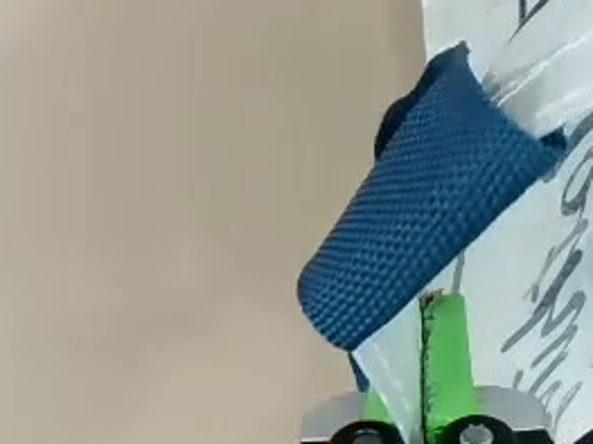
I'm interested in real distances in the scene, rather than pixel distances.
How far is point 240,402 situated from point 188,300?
0.186 ft

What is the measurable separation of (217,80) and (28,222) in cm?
10.7

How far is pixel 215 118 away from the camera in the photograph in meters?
0.341

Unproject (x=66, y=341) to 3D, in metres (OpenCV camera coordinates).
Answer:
(-0.109, 0.056, 0.371)

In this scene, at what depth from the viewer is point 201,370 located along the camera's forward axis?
1.236 feet

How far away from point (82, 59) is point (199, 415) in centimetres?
17.3

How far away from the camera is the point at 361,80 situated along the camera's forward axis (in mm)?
336

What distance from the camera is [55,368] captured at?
375 millimetres

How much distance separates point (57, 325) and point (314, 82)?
16.3 cm

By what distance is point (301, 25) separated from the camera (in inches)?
12.96

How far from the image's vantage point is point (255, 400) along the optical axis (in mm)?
382

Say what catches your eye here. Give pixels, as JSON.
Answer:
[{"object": "navy strap", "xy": [413, 219]}]

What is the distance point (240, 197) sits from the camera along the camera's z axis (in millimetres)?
352

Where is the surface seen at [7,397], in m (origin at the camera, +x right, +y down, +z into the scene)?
(-0.143, 0.086, 0.380)

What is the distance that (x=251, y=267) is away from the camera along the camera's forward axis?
36.2cm
